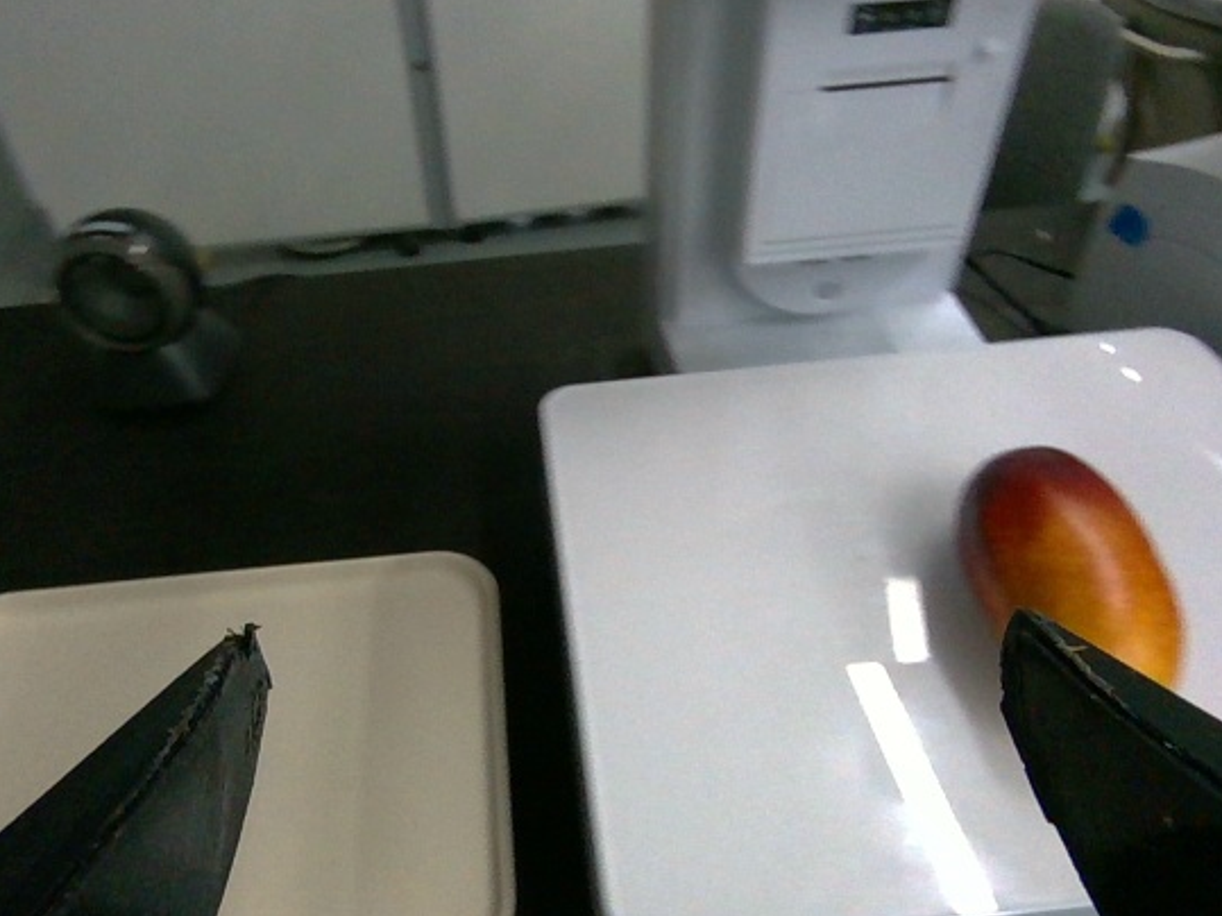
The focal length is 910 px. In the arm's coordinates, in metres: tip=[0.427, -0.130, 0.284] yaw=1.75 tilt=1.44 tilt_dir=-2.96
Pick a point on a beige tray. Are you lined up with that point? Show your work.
Beige tray: at (368, 783)
Where the gripper would land if lowered straight down: below the image
Error right in the image ≈ -0.100 m
Error up in the image ≈ 0.166 m
Image right, in the arm's axes = (cos(yaw), sin(yaw)) = (cos(1.75), sin(1.75)) = (-0.178, 0.984)
Image up, in the arm's axes = (-sin(yaw), cos(yaw)) = (-0.984, -0.178)
Move = error right × image right + error up × image up = -0.100 × (-0.178, 0.984) + 0.166 × (-0.984, -0.178) = (-0.146, -0.128) m
Goal = tip + move = (0.427, -0.130) + (-0.146, -0.128) = (0.281, -0.258) m
Length of the move = √((-0.146)² + (-0.128)²) = 0.194 m
Lined up (within 0.02 m)? 0.194 ≥ 0.02, so no
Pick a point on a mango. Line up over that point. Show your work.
Mango: at (1068, 556)
Where the gripper would land if lowered straight down: below the image
Error right in the image ≈ 0.171 m
Error up in the image ≈ 0.159 m
Image right, in the arm's axes = (cos(yaw), sin(yaw)) = (cos(1.75), sin(1.75)) = (-0.178, 0.984)
Image up, in the arm's axes = (-sin(yaw), cos(yaw)) = (-0.984, -0.178)
Move = error right × image right + error up × image up = 0.171 × (-0.178, 0.984) + 0.159 × (-0.984, -0.178) = (-0.187, 0.140) m
Goal = tip + move = (0.427, -0.130) + (-0.187, 0.140) = (0.240, 0.010) m
Length of the move = √((-0.187)² + 0.140²) = 0.234 m
Lined up already (within 0.02 m)? 0.234 ≥ 0.02, so no
